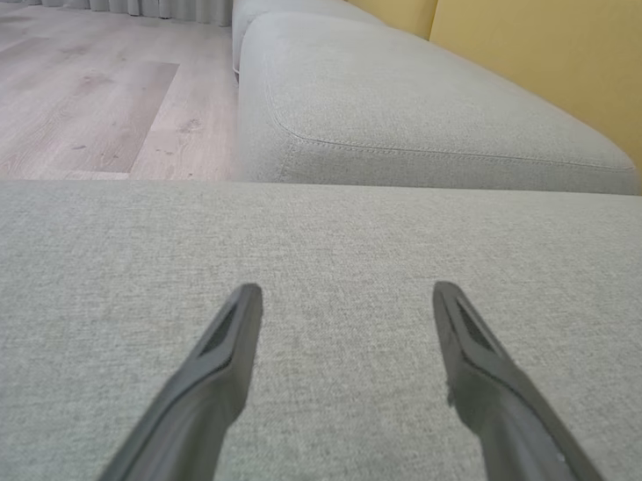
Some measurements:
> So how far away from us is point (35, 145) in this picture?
1.14 m.
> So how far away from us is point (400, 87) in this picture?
0.62 m.
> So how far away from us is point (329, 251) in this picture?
0.21 m.
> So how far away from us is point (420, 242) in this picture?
0.23 m.
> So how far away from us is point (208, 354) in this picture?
0.08 m.
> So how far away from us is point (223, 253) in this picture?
0.20 m.
